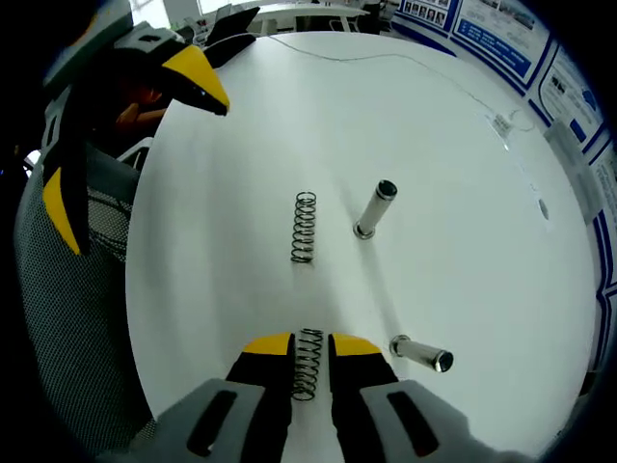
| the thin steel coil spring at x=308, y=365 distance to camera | 12 cm |
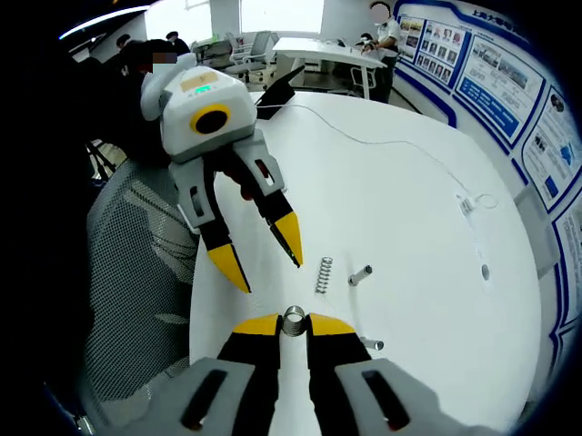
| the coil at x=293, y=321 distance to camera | 11 cm |
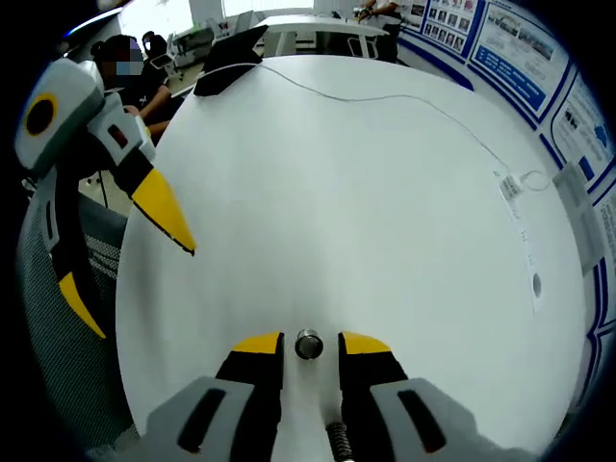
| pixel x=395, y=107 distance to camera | 28 cm |
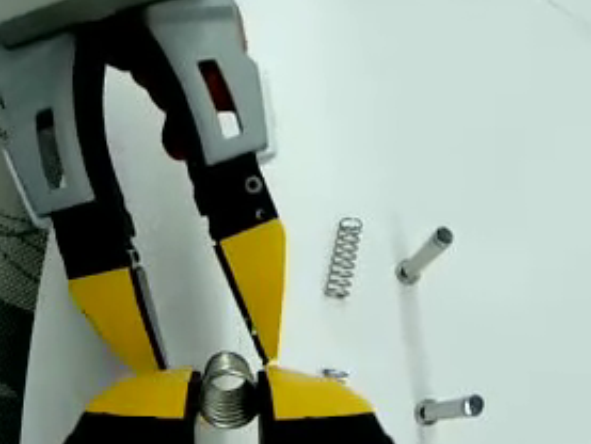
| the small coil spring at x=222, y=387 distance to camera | 12 cm |
